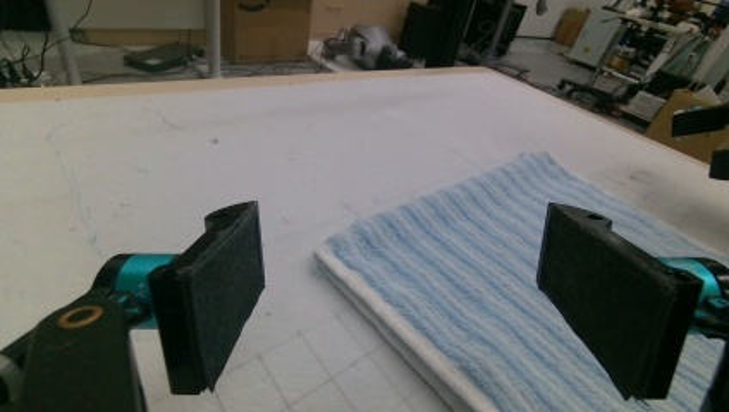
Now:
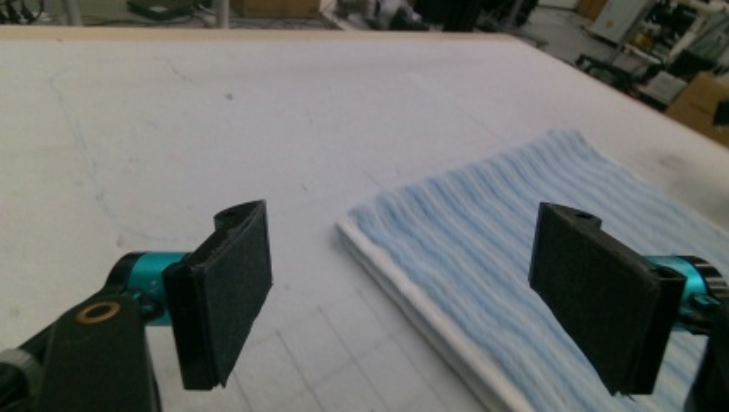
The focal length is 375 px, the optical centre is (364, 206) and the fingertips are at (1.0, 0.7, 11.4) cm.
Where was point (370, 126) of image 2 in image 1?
[348, 160]
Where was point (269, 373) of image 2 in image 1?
[250, 394]
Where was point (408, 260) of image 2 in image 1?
[382, 281]
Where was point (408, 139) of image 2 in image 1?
[384, 170]
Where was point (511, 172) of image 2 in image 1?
[481, 194]
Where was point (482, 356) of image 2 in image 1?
[451, 367]
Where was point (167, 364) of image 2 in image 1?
[154, 391]
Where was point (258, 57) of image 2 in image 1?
[243, 103]
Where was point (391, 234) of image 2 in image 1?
[366, 258]
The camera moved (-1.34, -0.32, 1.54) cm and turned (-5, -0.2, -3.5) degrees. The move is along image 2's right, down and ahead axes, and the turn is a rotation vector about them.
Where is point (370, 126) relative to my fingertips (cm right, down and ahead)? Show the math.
In image 1: (348, 160)
Lens distortion: small
Without the rotation = (348, 160) rotated by (5, 0.2, 3.5) degrees = (353, 125)
Disparity in x = 353 - 370 = -17 px
Pixels from centre = 353 - 364 = -11 px
Depth = (focal length * move right - pixels from centre * move ahead) / disparity = (375 * (-1.34) - (-11) * 1.54) / (-17) = (-502.5 - (-16.94)) / (-17) = -485.56 / (-17) = 28.6 cm
Right of the camera = (x - centre x) * depth / focal length = (370 - 364) * 28.6 / 375 = 0.5 cm
Down from the camera = (y - centre y) * depth / focal length = (126 - 206) * 28.6 / 375 = -6.1 cm
From the fingertips = (right, down, depth) - fingertips = (0.5, -6.1, 28.6) - (1.0, 0.7, 11.4) = (-0.5, -6.8, 17.2) cm
Between the fingers? no
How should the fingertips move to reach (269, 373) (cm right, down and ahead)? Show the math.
In image 1: (250, 394)
Lens distortion: small
Without the rotation = (250, 394) rotated by (5, 0.2, 3.5) degrees = (246, 348)
Disparity in y = 348 - 373 = -25 px
Pixels from centre = 348 - 206 = 142 px
Depth = (focal length * move down - pixels from centre * move ahead) / disparity = (375 * (-0.32) - 142 * 1.54) / (-25) = (-120 - 218.68) / (-25) = -338.68 / (-25) = 13.5 cm
Right of the camera = (x - centre x) * depth / focal length = (269 - 364) * 13.5 / 375 = -3.4 cm
Down from the camera = (y - centre y) * depth / focal length = (373 - 206) * 13.5 / 375 = 6.0 cm
From the fingertips = (right, down, depth) - fingertips = (-3.4, 6.0, 13.5) - (1.0, 0.7, 11.4) = (-4.4, 5.3, 2.1) cm
Between the fingers? no
